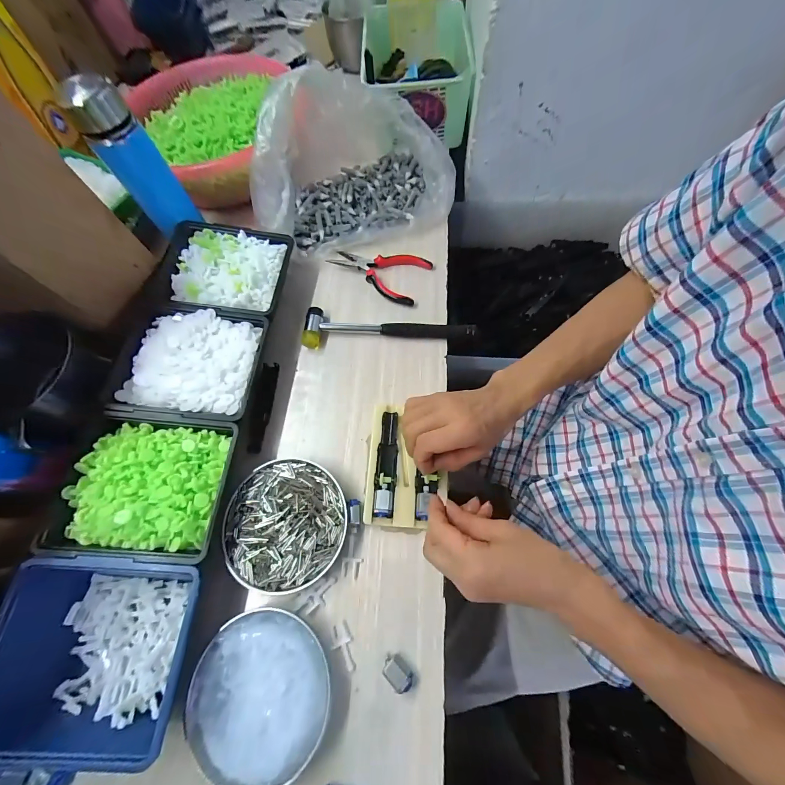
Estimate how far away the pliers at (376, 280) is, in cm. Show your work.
Edges: (327, 259), (414, 305)
True span across the line of sight ≈ 14.9 cm
Span in pixels = √((414 - 327)² + (305 - 259)²) = 98 px
Focal length ≈ 340 px
Depth = focal length · true span / span in pixels = 340 · 14.9 / 98 = 51.7 cm
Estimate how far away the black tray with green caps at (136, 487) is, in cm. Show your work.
Edges: (34, 553), (237, 427)
True span across the line of sight ≈ 25.5 cm
Span in pixels = √((237 - 34)² + (553 - 427)²) = 239 px
Depth = focal length · true span / span in pixels = 340 · 25.5 / 239 = 36.3 cm
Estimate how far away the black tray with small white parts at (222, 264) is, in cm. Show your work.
Edges: (168, 253), (286, 272)
True span across the line of sight ≈ 16.9 cm
Span in pixels = √((286 - 168)² + (272 - 253)²) = 120 px
Depth = focal length · true span / span in pixels = 340 · 16.9 / 120 = 47.9 cm
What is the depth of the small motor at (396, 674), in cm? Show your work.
Edges: (387, 656), (410, 689)
True span across the line of sight ≈ 3.8 cm
Span in pixels = √((410 - 387)² + (689 - 656)²) = 40 px
Depth = focal length · true span / span in pixels = 340 · 3.8 / 40 = 32.3 cm
